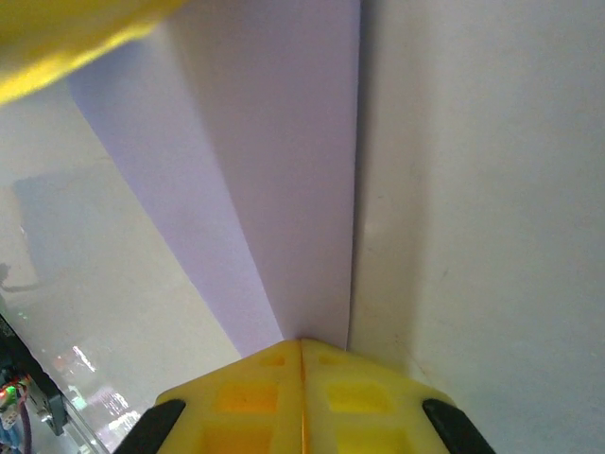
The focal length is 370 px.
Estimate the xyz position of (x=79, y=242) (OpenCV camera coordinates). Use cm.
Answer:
(-9.5, 0.7, 15.9)

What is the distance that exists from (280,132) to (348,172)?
16 mm

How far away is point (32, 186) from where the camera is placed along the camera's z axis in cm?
17.1

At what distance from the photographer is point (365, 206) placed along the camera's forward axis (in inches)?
2.66

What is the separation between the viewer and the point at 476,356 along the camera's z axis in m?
0.065

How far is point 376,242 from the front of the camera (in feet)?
0.226

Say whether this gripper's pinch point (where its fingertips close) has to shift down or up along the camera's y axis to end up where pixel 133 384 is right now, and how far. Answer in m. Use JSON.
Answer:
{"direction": "down", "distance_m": 0.045}

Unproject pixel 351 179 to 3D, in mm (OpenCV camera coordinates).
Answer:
(9, -9, 67)

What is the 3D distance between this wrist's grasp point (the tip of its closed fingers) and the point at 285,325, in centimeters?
1.0

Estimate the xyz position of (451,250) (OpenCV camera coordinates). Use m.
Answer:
(0.025, 0.004, 0.061)

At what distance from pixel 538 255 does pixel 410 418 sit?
3.2 cm

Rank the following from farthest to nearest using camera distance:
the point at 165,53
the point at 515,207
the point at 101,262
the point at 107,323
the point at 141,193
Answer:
the point at 107,323, the point at 101,262, the point at 141,193, the point at 165,53, the point at 515,207

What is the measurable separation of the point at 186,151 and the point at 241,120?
0.022 metres

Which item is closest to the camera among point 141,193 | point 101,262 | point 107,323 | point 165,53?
point 165,53

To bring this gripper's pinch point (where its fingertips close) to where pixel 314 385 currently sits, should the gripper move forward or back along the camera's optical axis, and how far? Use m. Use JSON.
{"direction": "back", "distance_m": 0.025}

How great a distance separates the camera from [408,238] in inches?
2.54

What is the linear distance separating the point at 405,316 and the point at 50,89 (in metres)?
0.134

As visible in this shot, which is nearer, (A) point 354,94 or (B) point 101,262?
(A) point 354,94

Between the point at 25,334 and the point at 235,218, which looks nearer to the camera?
the point at 235,218

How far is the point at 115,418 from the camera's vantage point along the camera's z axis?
232mm

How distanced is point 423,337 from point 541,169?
36 millimetres

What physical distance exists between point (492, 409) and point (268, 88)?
0.237 feet

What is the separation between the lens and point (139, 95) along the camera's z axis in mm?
96

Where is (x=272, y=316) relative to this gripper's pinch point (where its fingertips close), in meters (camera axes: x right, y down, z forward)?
(-0.009, -0.011, 0.002)

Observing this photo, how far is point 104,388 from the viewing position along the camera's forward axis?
22.2 centimetres

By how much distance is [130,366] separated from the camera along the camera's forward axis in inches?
7.03

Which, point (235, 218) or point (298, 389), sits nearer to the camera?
point (298, 389)
